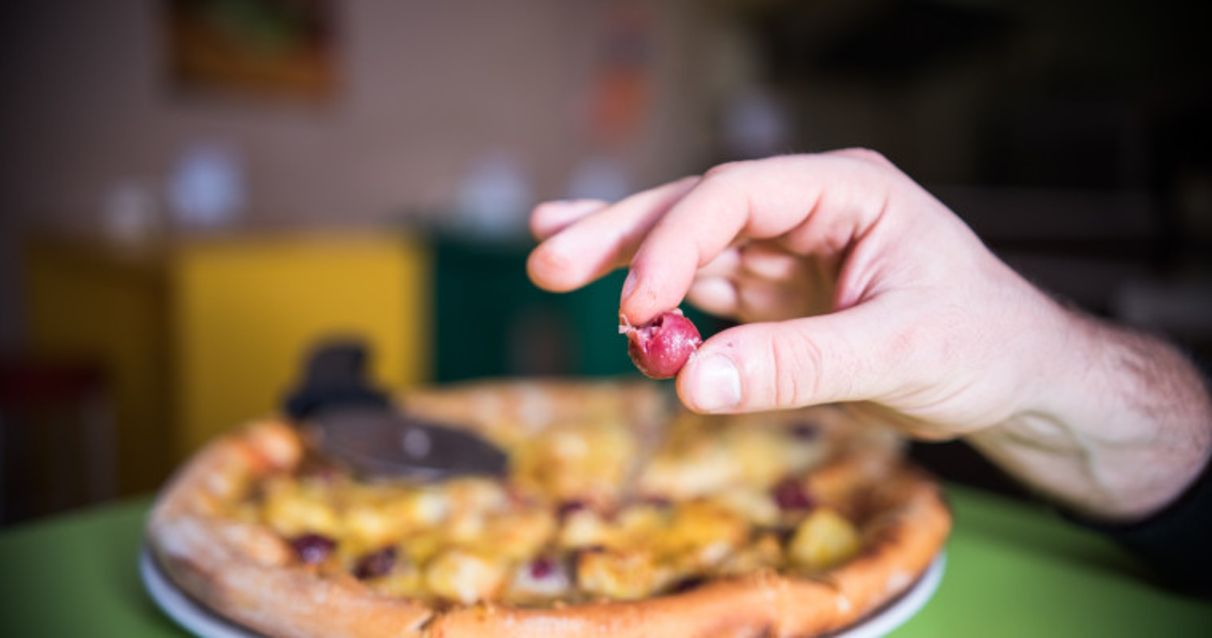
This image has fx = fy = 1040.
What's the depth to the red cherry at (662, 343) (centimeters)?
The range from the camera to the red cherry at (662, 343) is 33.5 centimeters.

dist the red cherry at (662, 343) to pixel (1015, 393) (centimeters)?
A straight line from the red cherry at (662, 343) to pixel (1015, 393) would be 15.6 centimeters long.

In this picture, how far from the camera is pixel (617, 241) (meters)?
Pixel (617, 241) has a depth from the camera of 0.401 meters.

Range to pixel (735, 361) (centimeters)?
Measured from the camera, pixel (735, 361) is 32.9 centimeters away.

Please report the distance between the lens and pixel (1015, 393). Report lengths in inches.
Pixel (1015, 393) has a depth from the camera of 15.8 inches.

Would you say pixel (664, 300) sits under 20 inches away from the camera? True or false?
True.

